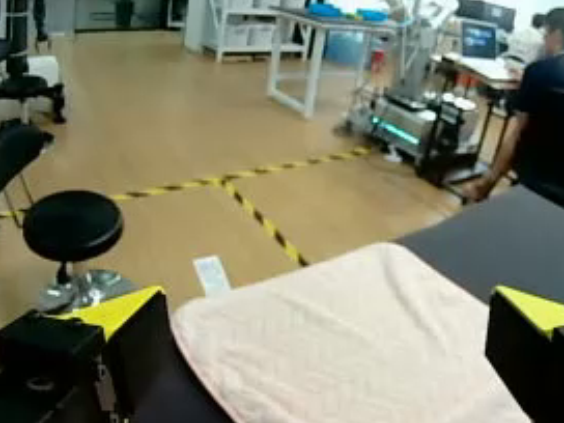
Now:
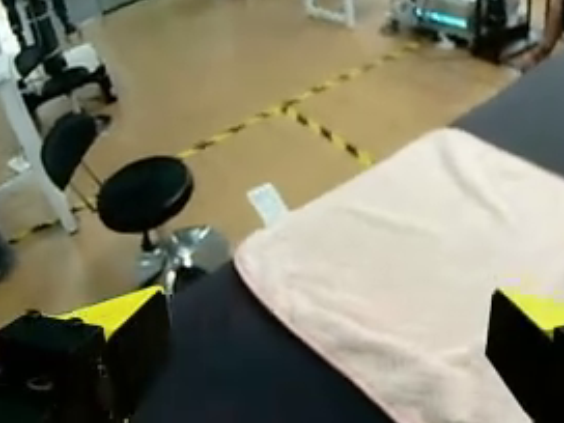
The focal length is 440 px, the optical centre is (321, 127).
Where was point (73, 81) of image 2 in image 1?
[29, 90]
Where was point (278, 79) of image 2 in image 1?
[223, 151]
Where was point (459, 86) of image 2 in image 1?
[399, 200]
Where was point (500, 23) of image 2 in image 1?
[450, 149]
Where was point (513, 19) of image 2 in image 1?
[463, 147]
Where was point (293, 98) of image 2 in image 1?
[234, 173]
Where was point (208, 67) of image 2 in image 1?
[160, 117]
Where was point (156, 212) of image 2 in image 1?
[80, 247]
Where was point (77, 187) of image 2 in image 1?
[9, 196]
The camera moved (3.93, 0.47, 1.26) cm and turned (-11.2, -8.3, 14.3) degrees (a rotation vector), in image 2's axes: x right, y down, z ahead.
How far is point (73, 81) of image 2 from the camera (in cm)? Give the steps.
Match in image 1: (29, 90)
Lens distortion: too large to triangulate
Depth by eye ≈ 221.9 cm
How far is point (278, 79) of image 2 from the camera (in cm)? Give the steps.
Match in image 1: (223, 151)
Lens distortion: small
Without the rotation = (223, 151) rotated by (11.2, 8.3, -14.3) degrees = (286, 81)
Parallax in x = 286 − 278 = 8 px, too small to triangulate
Depth by eye ≈ 241.5 cm
